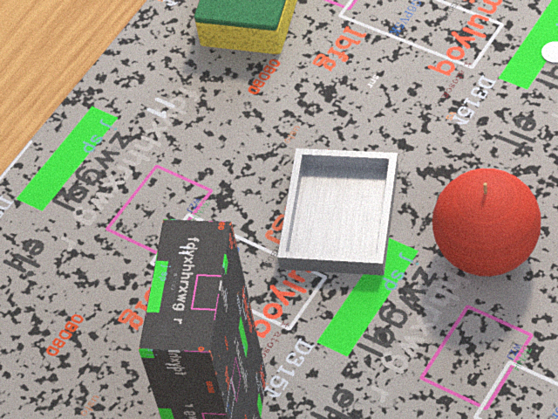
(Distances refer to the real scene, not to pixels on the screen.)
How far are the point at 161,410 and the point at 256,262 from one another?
224 millimetres

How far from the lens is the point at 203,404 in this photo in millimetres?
1129

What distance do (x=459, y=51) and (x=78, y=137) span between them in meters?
0.306

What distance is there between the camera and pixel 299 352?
1.291m

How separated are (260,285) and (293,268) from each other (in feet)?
0.088

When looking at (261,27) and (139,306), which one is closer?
(139,306)

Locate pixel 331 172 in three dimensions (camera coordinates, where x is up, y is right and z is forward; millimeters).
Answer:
(28, 40, 1376)

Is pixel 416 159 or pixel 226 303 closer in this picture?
pixel 226 303

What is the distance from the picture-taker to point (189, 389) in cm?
111.5

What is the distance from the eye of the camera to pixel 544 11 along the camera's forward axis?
4.753 ft

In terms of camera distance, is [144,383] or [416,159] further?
[416,159]

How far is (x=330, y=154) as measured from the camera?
1369 millimetres

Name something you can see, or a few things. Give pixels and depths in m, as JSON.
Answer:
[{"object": "box", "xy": [201, 326], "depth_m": 1.087}]

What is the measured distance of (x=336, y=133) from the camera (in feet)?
4.595

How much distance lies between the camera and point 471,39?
144.0 centimetres

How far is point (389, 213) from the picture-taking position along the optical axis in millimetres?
1333

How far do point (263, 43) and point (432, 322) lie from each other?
28.5 cm

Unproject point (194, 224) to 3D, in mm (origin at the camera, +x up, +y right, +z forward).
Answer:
(-9, -52, 1131)
